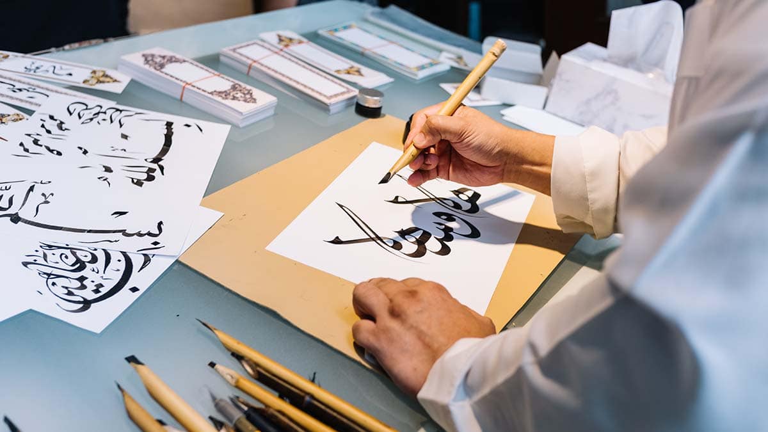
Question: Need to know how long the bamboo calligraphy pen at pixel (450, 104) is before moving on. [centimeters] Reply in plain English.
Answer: close to 22.0cm

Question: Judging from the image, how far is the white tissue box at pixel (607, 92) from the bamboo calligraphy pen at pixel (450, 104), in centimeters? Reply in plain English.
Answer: That's roughly 36.2cm.

